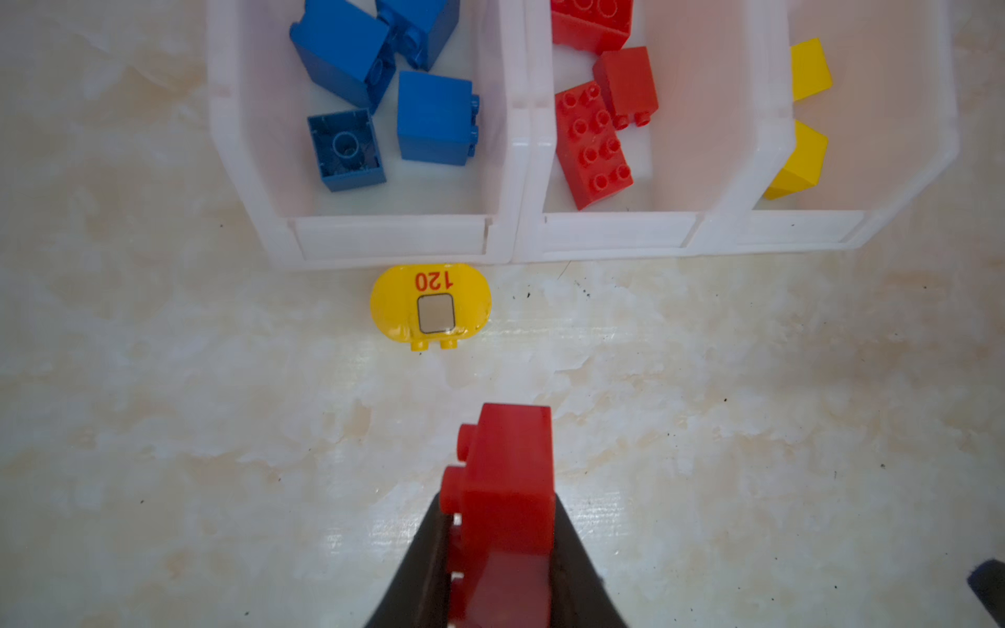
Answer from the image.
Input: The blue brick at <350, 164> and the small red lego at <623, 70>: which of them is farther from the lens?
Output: The more distant is the small red lego.
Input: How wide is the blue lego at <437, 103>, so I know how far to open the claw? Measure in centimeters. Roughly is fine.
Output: roughly 4 centimeters
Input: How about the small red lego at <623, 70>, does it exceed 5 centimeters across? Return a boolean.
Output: false
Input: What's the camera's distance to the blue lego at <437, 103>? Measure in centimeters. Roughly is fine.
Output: Estimated at 19 centimeters.
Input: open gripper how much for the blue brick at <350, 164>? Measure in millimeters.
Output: Maybe 32 millimeters.
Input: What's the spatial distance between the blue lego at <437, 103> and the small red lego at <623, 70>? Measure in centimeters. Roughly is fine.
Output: approx 12 centimeters
